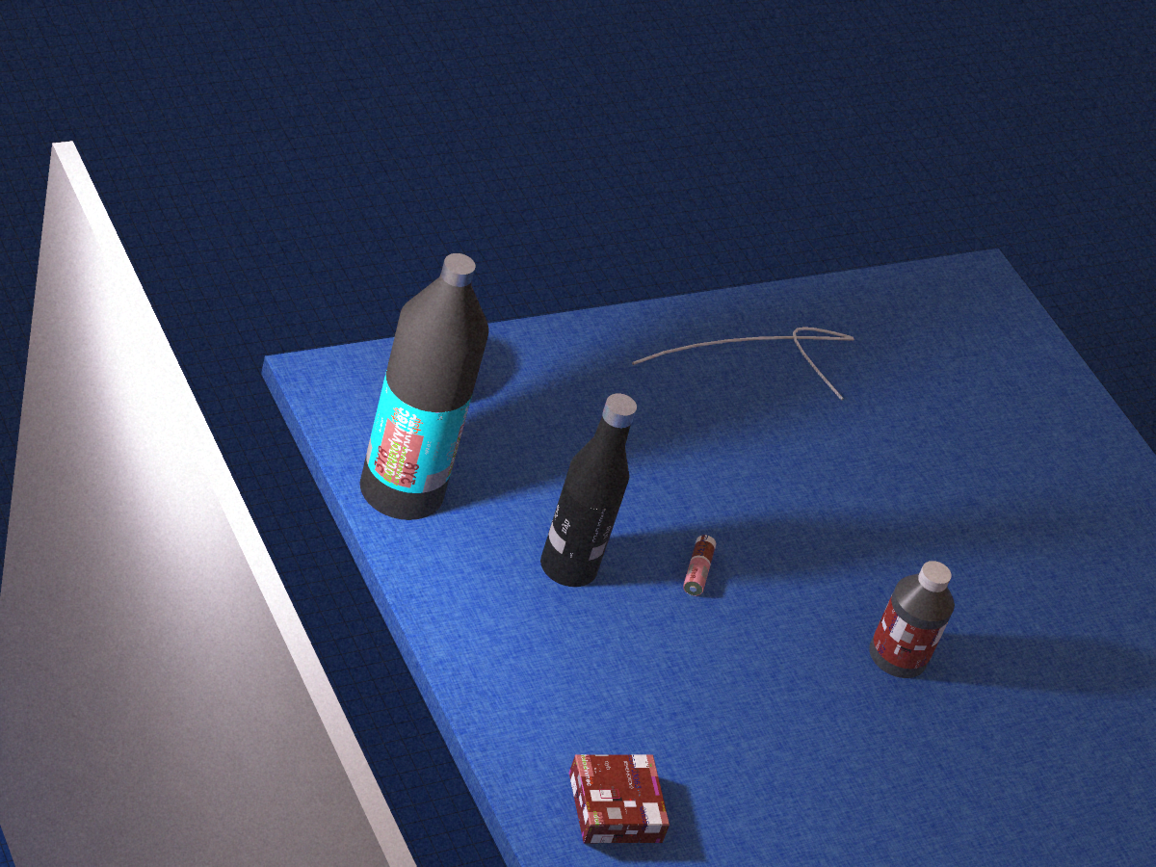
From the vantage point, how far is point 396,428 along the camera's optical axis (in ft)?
8.823

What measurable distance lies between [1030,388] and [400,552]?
824mm

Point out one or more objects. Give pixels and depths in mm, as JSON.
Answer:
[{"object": "box", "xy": [618, 799], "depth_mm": 2535}]

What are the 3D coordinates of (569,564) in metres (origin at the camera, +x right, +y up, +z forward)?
(-0.008, -0.132, 2.733)

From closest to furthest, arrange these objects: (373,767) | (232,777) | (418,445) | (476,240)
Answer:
(232,777), (418,445), (373,767), (476,240)

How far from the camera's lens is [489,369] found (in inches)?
116.40

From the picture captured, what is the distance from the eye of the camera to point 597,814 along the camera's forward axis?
2.517 m

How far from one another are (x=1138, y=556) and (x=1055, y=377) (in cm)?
27.9

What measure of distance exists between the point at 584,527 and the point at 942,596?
1.191ft

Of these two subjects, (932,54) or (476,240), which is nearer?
(476,240)

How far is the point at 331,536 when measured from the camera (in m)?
3.616

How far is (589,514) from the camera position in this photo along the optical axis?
2.682 metres

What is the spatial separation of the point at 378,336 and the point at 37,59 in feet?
2.453

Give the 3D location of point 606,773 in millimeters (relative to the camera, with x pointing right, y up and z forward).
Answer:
(27, -318, 2554)

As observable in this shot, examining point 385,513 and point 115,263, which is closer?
point 115,263

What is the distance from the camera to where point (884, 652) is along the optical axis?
2.755m

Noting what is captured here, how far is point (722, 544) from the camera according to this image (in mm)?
2845

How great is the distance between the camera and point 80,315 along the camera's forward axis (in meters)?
2.574
